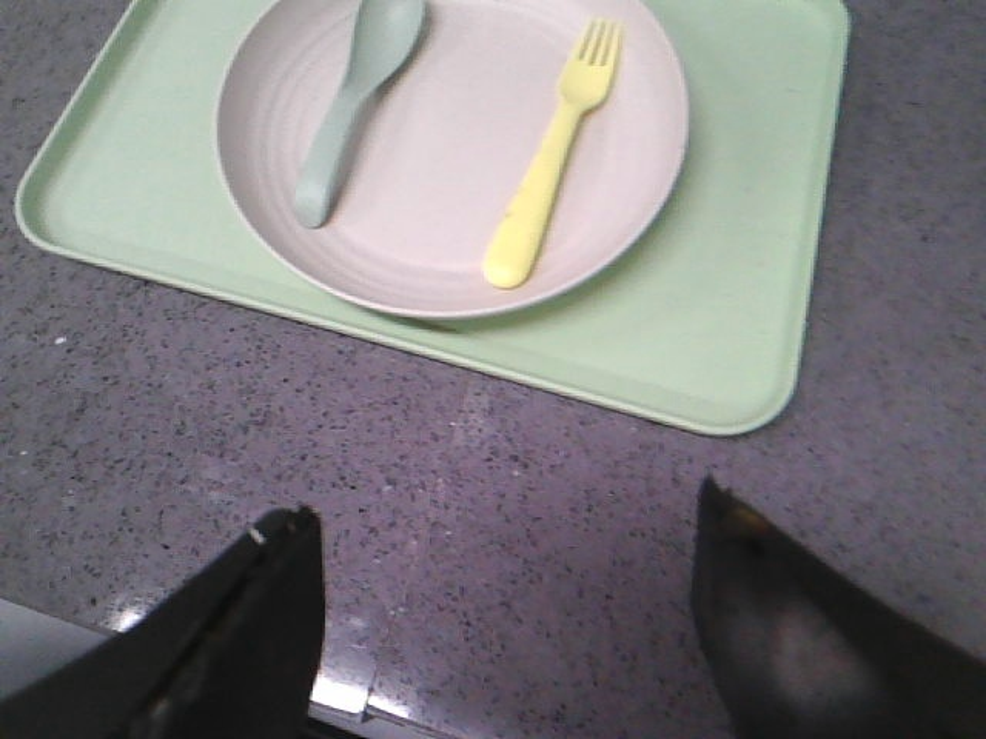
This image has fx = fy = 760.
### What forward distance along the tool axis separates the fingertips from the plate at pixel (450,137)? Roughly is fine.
31cm

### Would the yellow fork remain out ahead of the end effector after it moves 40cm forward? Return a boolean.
False

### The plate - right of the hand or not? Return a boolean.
False

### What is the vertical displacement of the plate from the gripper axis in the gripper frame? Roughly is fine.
Up by 4cm

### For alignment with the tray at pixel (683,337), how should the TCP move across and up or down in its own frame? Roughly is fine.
Right by 8cm, then down by 4cm

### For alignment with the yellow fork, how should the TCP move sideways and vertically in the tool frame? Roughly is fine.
Right by 5cm, then up by 7cm

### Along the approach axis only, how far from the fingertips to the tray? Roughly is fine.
23cm

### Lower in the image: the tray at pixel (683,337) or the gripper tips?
The gripper tips

